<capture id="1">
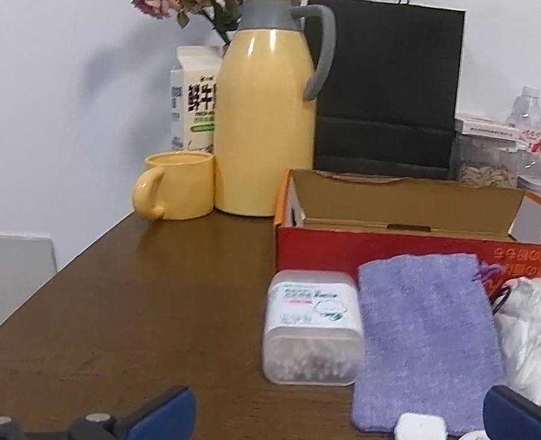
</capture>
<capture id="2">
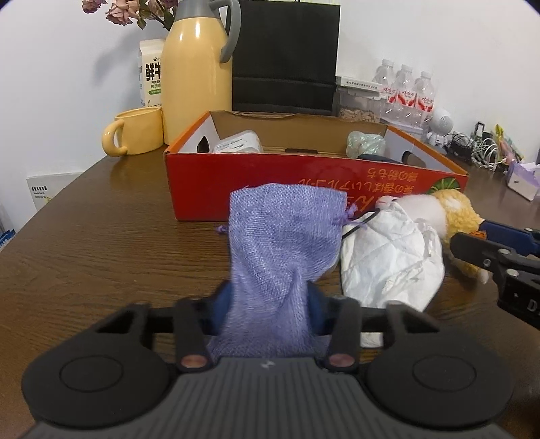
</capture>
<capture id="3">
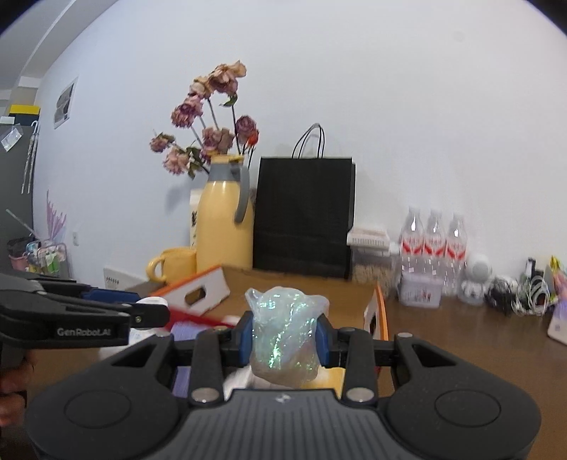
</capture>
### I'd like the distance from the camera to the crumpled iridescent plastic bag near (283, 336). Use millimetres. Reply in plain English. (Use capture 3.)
126 mm or so.

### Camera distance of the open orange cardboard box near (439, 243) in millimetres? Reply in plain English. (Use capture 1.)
It's about 345 mm away.

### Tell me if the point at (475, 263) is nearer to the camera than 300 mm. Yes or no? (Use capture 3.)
No.

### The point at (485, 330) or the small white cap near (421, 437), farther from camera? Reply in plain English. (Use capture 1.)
Looks like the point at (485, 330).

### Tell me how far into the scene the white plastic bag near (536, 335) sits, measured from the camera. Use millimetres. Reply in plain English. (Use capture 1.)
I'd say 248 mm.

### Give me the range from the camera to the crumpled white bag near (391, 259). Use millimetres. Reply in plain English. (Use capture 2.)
The crumpled white bag near (391, 259) sits about 157 mm away.

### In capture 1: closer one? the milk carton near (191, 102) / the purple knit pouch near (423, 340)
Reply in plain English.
Pretty sure it's the purple knit pouch.

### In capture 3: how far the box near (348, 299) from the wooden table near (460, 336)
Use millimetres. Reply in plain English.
My estimate is 242 mm.

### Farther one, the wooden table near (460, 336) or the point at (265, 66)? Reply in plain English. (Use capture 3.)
The point at (265, 66) is deeper.

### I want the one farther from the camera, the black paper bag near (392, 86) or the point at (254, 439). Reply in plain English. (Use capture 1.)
The more distant is the black paper bag near (392, 86).

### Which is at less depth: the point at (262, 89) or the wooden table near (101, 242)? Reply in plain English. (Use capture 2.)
The wooden table near (101, 242), it seems.

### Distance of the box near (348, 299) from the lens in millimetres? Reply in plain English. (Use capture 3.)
Maybe 493 mm.

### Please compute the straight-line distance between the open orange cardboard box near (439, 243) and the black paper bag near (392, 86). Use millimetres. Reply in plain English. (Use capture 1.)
About 415 mm apart.

